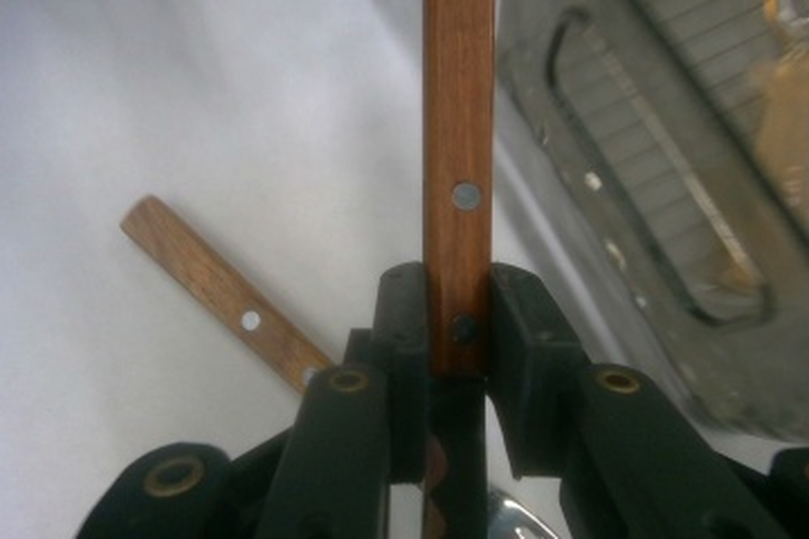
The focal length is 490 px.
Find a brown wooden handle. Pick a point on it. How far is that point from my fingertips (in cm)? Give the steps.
Where the fingertips would meet: pixel (451, 298), depth: about 11.2 cm
Brown wooden handle: pixel (153, 225), depth: about 16.2 cm
Forward = object depth - fingertip depth = 16.2 - 11.2 = 5.0 cm
Right of the fingertips: about -9.5 cm
Down from the fingertips: about -2.1 cm
Distance = sqrt(forward^2 + right^2 + down^2) = sqrt(5.0^2 + (-9.5)^2 + (-2.1)^2) = 10.9 cm
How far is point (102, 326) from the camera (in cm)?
16.6
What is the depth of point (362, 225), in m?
0.169
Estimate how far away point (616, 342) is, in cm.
15.5
